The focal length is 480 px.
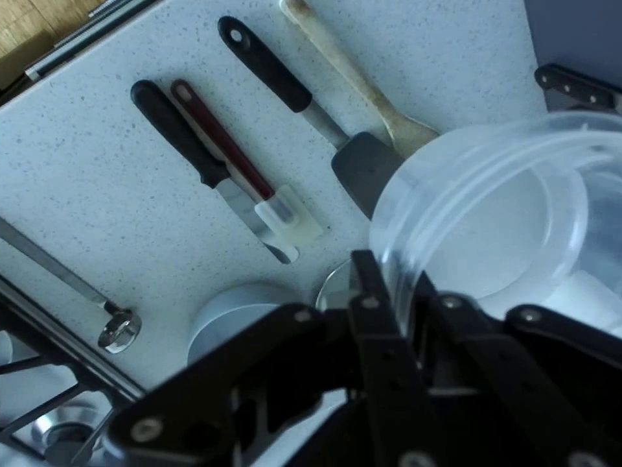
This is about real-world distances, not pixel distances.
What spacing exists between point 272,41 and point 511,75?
287mm

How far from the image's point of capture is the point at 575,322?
12.1 centimetres

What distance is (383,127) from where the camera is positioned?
0.553 meters

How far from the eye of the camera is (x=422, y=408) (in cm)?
8.2

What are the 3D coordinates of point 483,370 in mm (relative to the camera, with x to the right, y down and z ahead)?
(34, 27, 95)

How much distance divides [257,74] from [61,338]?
0.401 meters

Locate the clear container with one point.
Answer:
[490,227]

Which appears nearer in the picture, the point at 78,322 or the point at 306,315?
the point at 306,315

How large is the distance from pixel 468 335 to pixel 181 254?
0.510 meters

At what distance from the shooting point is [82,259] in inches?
21.64

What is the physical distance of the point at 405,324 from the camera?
0.148m

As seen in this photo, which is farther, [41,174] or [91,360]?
[91,360]

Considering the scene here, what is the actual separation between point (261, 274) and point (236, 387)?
0.534 m

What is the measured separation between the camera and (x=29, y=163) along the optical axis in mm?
479

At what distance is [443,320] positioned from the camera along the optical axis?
0.122 m

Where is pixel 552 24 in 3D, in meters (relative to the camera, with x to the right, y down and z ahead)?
(0.250, -0.217, 0.503)

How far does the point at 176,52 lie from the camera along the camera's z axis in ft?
1.509

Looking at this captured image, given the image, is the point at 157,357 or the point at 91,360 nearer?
the point at 91,360
